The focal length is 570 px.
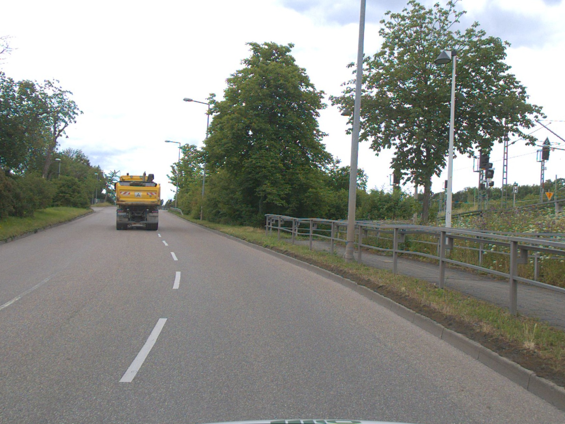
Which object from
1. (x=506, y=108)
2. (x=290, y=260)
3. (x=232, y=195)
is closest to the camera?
(x=290, y=260)

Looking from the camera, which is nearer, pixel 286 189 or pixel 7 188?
pixel 7 188

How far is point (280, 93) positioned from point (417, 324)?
27.7 metres

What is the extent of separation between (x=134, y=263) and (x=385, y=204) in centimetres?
1923

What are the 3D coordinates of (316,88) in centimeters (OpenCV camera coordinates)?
(223, -773, 3741)

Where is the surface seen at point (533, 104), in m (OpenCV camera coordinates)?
(9.29, -3.81, 21.04)

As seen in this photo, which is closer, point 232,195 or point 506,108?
point 506,108

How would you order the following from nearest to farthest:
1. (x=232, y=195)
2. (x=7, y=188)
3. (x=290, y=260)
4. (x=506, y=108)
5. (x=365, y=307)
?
(x=365, y=307) → (x=290, y=260) → (x=506, y=108) → (x=7, y=188) → (x=232, y=195)

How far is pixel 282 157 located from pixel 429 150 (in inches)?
533

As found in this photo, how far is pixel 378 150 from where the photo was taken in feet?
81.6

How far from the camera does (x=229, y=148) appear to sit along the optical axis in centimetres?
3381

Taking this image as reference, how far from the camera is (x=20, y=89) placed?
35.5 m

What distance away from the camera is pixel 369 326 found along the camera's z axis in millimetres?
7748

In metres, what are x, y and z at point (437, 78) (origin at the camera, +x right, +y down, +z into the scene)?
(6.14, -5.02, 22.51)

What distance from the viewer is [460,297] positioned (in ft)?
28.4

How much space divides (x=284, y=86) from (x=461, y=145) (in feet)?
49.7

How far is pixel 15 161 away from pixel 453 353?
112ft

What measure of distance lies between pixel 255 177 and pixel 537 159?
33152mm

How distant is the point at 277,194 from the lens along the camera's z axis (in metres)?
33.1

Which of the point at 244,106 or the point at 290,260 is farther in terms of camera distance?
the point at 244,106

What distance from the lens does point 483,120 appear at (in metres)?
20.9

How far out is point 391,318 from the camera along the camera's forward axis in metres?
8.33

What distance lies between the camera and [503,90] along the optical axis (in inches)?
821
